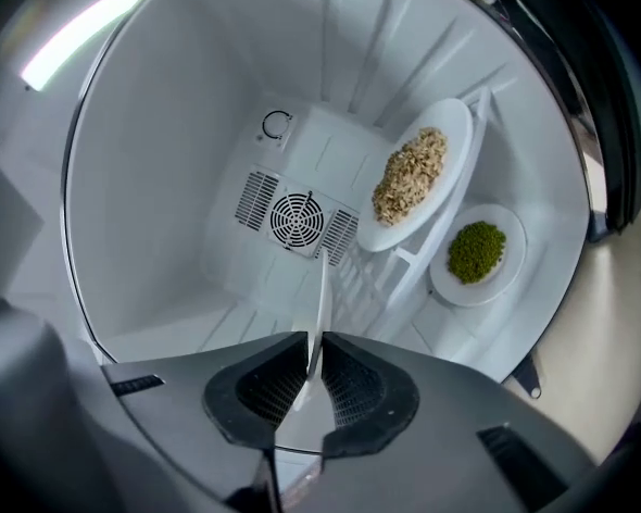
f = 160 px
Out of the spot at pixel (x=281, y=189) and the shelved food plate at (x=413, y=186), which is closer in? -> The shelved food plate at (x=413, y=186).
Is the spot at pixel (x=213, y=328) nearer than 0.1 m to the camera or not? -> No.
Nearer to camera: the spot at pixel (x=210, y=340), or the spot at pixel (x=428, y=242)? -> The spot at pixel (x=428, y=242), I think.
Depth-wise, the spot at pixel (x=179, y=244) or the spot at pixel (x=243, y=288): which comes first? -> The spot at pixel (x=179, y=244) is nearer the lens.
